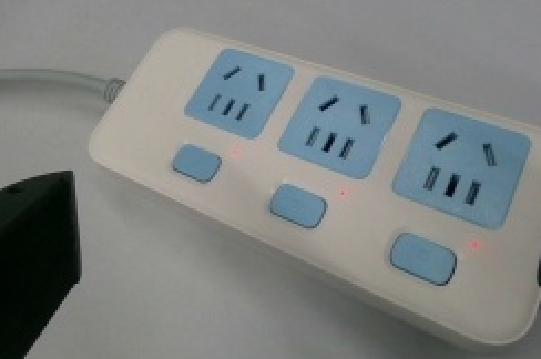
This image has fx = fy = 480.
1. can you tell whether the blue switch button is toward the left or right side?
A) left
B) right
B
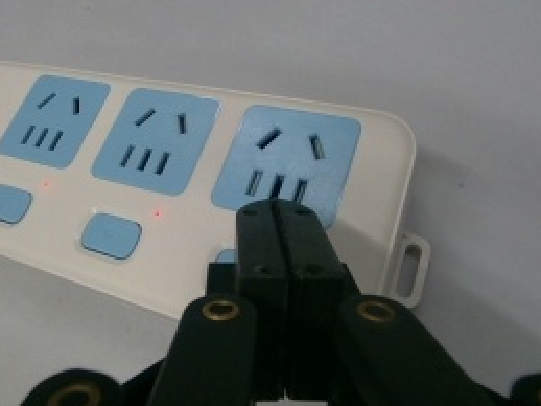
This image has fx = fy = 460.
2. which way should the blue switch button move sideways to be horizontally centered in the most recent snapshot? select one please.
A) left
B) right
B
